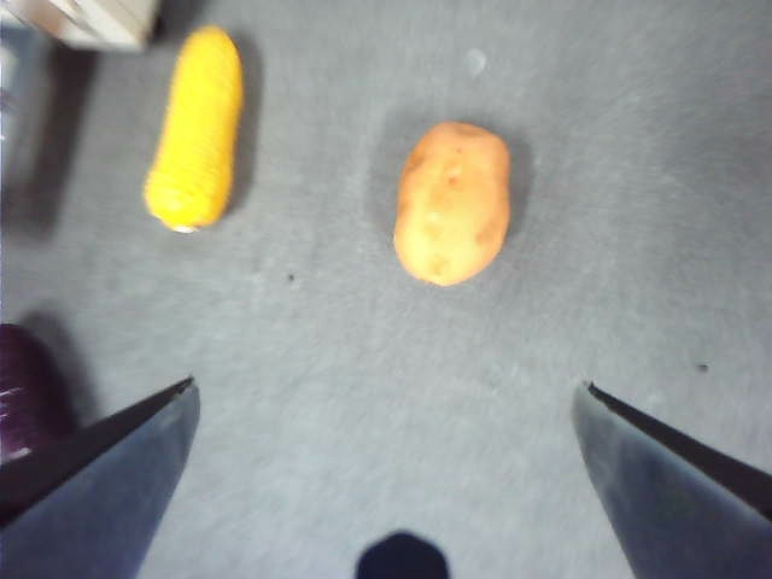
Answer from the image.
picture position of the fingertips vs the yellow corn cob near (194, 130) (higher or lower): lower
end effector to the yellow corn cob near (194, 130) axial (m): 0.226
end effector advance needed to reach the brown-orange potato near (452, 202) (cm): 16.6
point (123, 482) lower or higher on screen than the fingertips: lower
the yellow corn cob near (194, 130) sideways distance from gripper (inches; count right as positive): -4.7
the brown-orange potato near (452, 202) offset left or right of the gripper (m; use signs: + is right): 0.030
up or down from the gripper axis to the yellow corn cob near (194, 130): up
